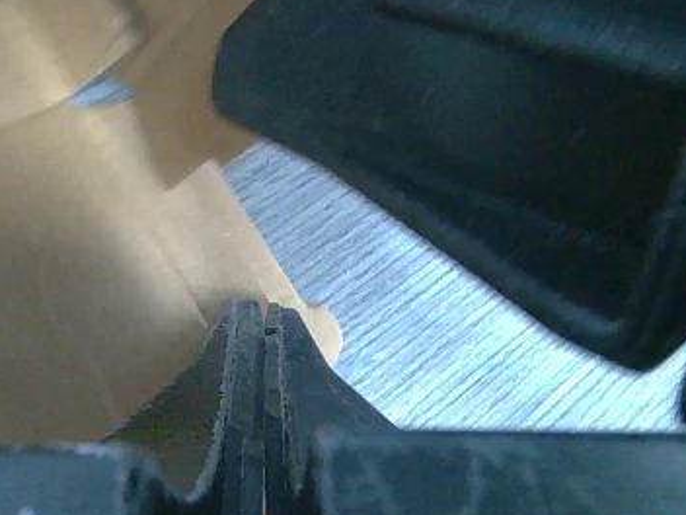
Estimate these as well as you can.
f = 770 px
Camera distance of the point at <550, 16>, in mm?
=> 79 mm
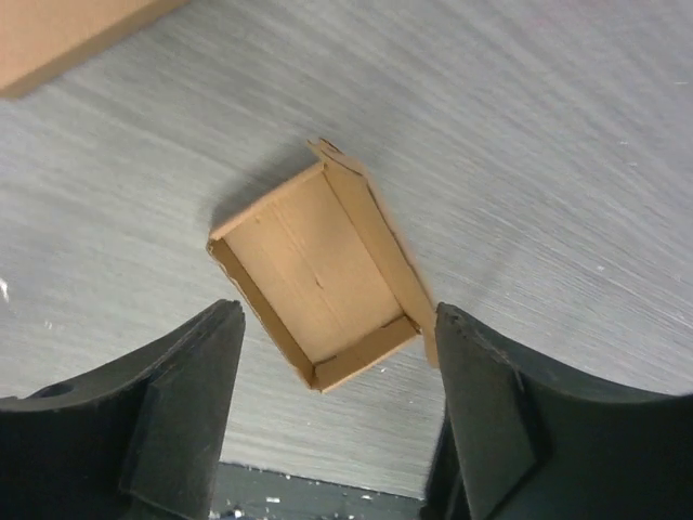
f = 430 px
Camera distance of the point at <148, 189>, in mm?
=> 255 mm
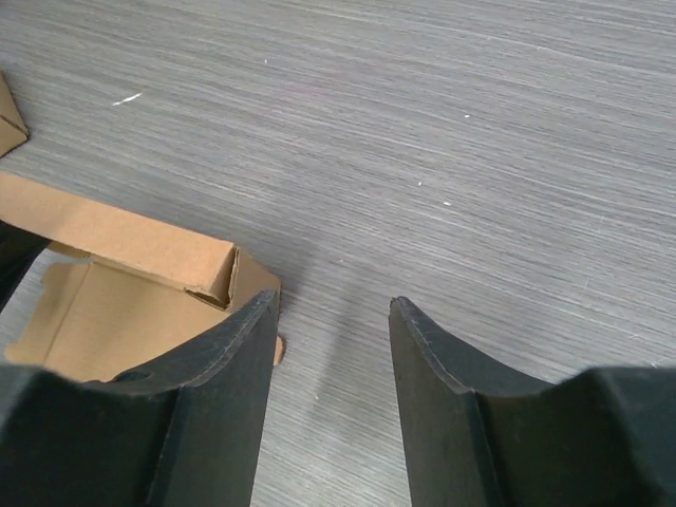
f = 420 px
Camera distance of the point at <636, 55>, in mm?
=> 267 mm
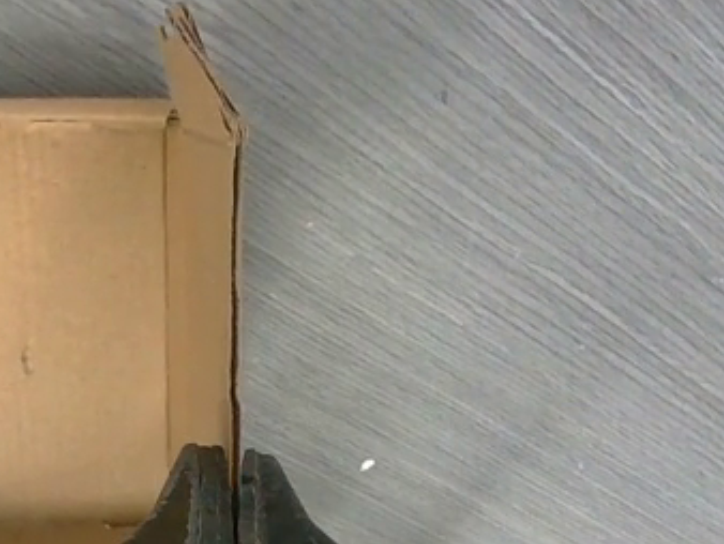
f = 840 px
Camera distance of the point at <641, 165>, in mm?
=> 271 mm
